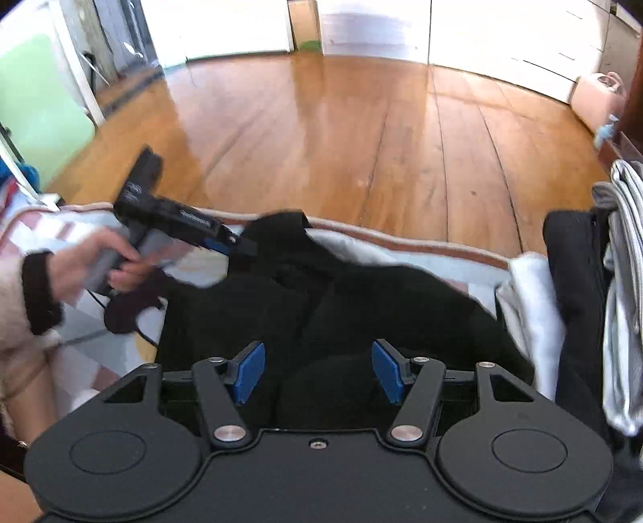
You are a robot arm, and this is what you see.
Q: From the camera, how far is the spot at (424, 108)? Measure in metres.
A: Its depth is about 0.731 metres.
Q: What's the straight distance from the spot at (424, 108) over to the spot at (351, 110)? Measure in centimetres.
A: Around 22.4 centimetres, point to point.
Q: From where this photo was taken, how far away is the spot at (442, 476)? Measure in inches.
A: 1.6 inches or so.
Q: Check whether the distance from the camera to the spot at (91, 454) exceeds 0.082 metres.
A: no
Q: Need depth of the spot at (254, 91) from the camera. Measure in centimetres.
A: Somewhere near 86.4 centimetres.
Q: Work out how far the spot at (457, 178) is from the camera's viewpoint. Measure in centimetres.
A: Roughly 51.9 centimetres.
